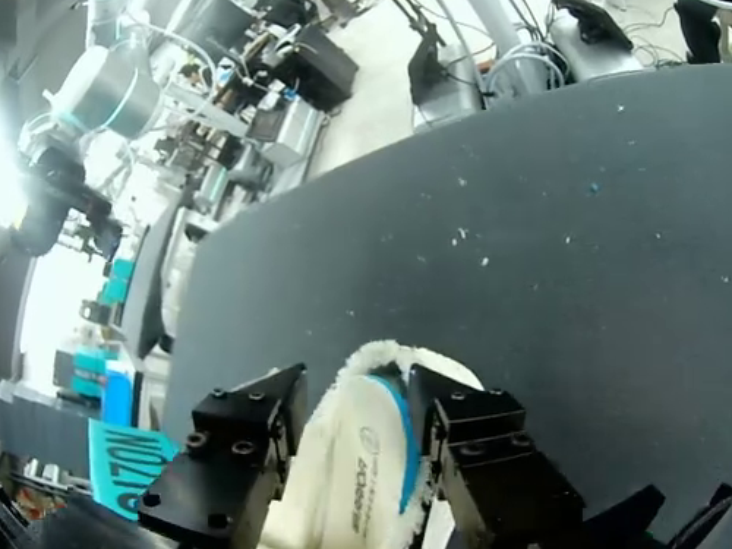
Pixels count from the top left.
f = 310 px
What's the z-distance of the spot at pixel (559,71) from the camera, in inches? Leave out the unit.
26
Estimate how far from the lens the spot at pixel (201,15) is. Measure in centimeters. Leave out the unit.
121
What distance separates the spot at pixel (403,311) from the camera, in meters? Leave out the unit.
0.19
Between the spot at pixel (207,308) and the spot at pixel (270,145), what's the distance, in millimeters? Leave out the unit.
1538
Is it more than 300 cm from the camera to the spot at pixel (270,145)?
No.
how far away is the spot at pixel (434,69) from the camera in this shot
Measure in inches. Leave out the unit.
33
